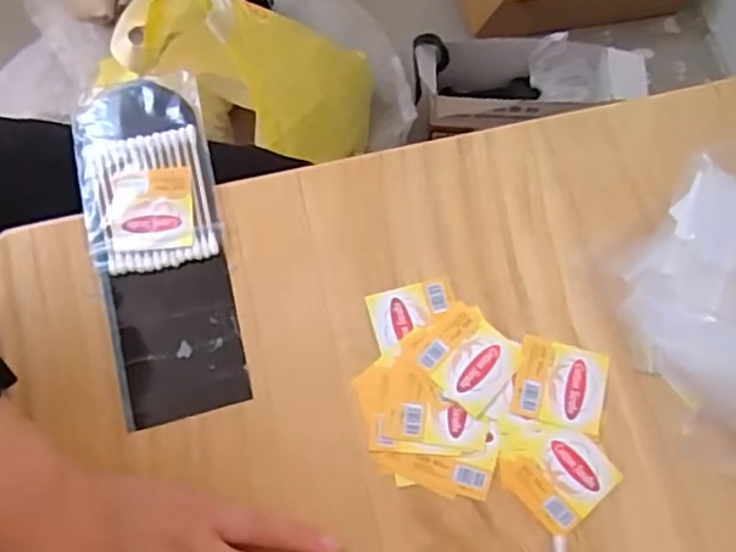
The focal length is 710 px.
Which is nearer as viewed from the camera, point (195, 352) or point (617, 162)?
point (195, 352)

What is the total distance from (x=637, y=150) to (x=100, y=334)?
289 millimetres

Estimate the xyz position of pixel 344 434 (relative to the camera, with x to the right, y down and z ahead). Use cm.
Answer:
(-1.1, 7.4, 32.8)

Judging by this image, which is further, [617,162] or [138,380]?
[617,162]

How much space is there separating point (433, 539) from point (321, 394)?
3.29 inches

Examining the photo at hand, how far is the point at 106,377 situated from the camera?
333 mm

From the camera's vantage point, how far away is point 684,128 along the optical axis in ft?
1.257

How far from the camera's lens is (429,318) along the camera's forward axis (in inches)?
13.67

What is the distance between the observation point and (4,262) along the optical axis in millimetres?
355

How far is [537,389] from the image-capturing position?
336 mm

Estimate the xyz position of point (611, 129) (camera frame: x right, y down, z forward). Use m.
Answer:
(0.128, -0.077, 0.383)

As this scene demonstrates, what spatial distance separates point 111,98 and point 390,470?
0.792 feet

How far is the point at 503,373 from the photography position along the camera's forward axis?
13.24 inches

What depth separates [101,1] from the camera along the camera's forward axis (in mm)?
948

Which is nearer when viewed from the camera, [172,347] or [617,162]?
[172,347]

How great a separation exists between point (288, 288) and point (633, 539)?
200 mm

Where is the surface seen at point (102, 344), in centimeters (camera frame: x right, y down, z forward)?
(-12.7, 3.3, 33.9)

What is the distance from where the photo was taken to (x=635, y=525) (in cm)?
32.2

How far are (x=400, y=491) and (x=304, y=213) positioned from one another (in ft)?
0.478

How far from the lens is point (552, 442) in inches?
12.92

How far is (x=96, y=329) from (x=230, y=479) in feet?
0.323
